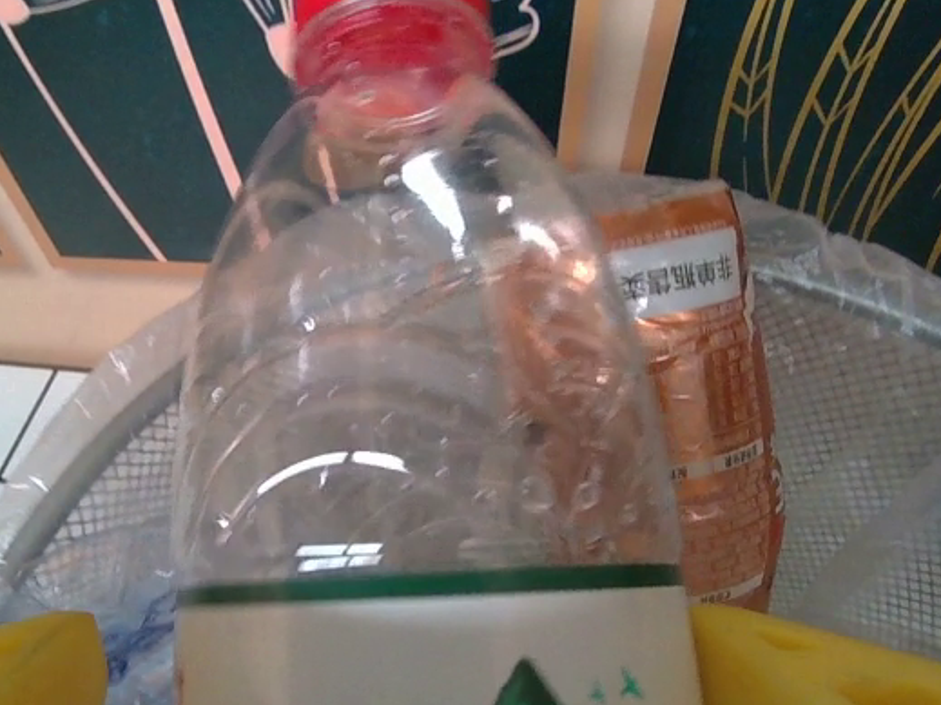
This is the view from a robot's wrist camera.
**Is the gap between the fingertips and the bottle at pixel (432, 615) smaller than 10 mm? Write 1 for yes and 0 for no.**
0

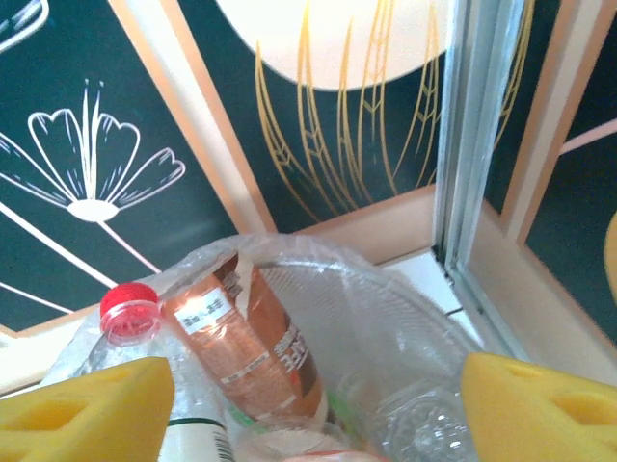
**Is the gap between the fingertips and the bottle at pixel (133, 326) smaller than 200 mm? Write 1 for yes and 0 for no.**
1

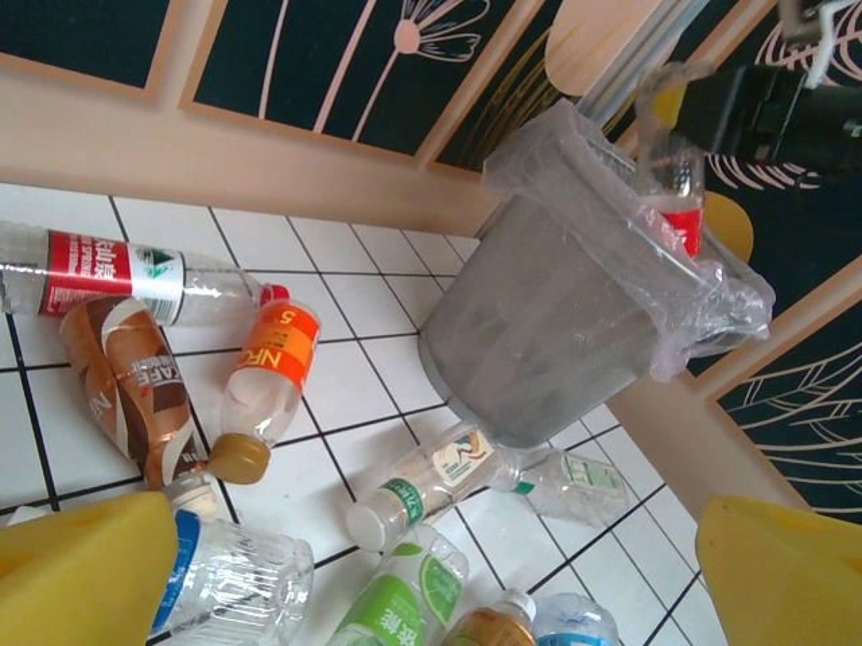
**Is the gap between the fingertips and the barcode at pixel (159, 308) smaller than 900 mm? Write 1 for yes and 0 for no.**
1

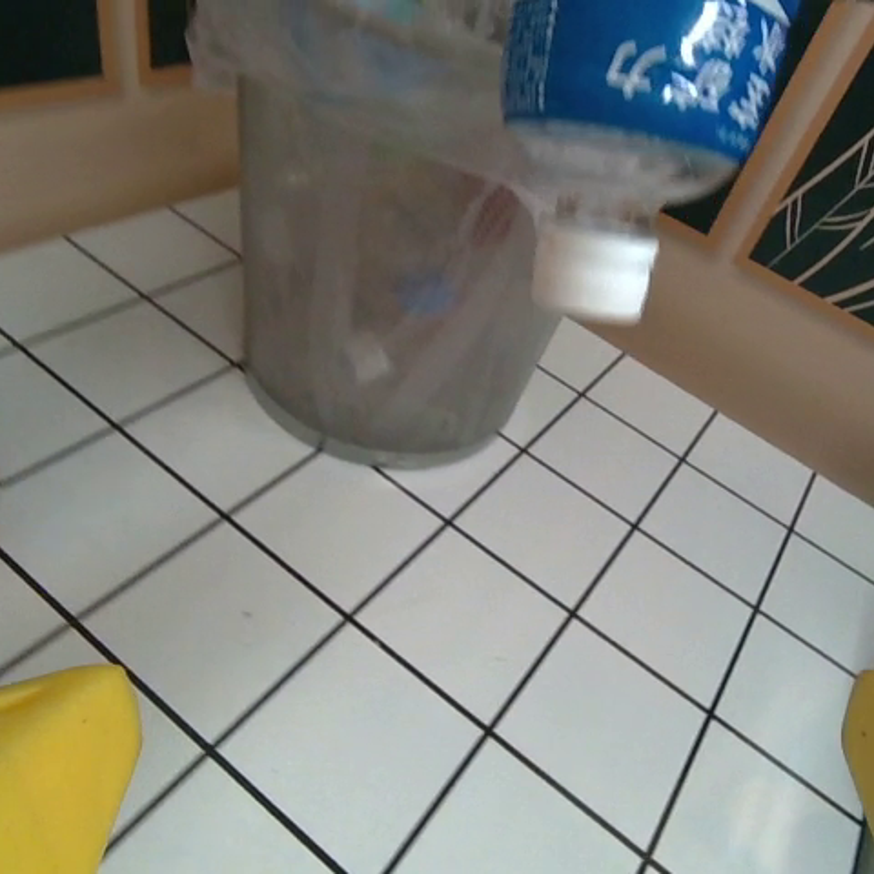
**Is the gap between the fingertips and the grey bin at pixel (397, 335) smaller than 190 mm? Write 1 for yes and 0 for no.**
0

